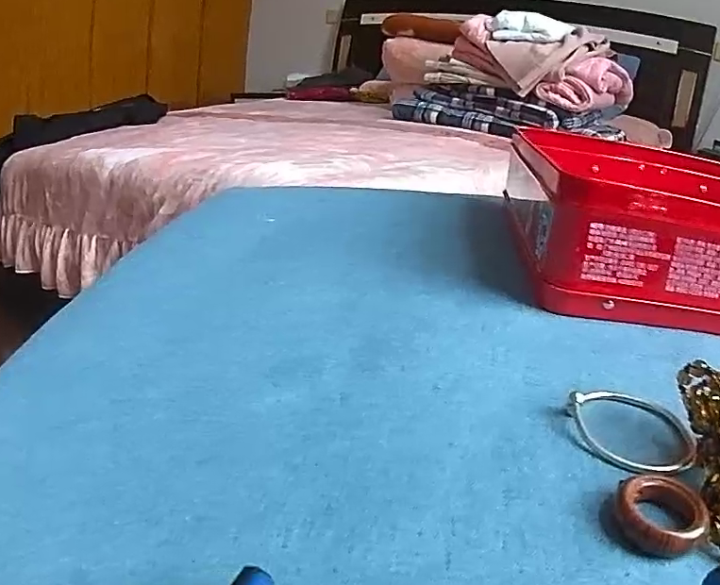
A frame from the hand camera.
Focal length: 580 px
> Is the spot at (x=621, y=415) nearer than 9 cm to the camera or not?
nope
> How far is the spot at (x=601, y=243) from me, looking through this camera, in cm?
Maybe 24.7 cm.
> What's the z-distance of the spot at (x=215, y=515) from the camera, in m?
Looks like 0.141 m.
